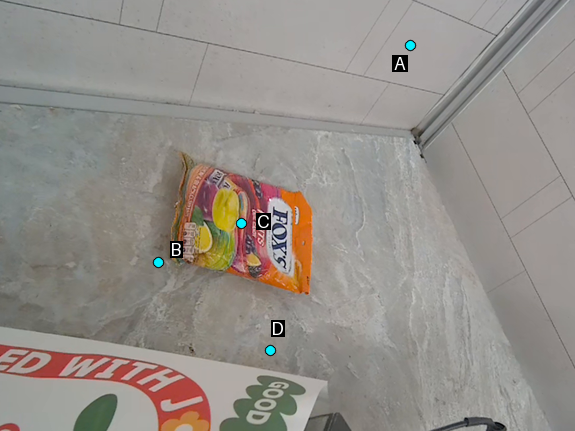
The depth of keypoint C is 20.5 in.
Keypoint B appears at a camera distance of 18.9 in.
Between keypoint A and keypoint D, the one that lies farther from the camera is keypoint A.
